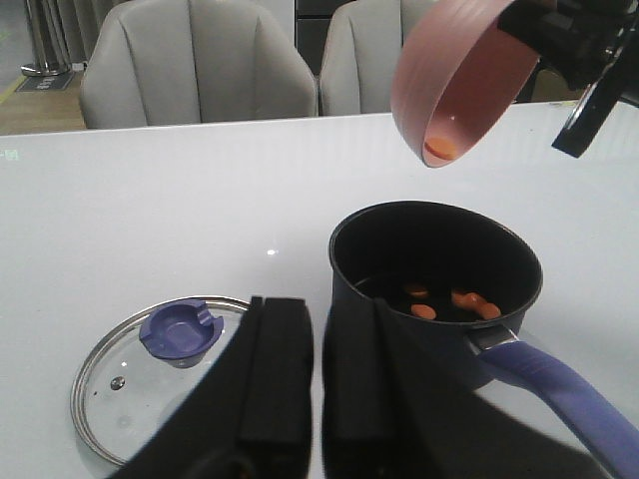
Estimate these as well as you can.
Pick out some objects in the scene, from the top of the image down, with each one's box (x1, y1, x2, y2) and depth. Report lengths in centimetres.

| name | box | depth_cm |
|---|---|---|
| gray chair | [80, 0, 318, 128] | 106.2 |
| gray chair | [320, 0, 436, 116] | 117.2 |
| orange food piece | [424, 137, 458, 161] | 37.2 |
| black cooking pot | [329, 202, 639, 479] | 48.3 |
| orange food piece | [403, 282, 429, 298] | 49.5 |
| orange food piece | [451, 290, 487, 311] | 47.0 |
| glass pot lid | [71, 296, 249, 466] | 40.5 |
| orange food piece | [476, 302, 501, 320] | 45.3 |
| orange food piece | [410, 304, 436, 320] | 46.4 |

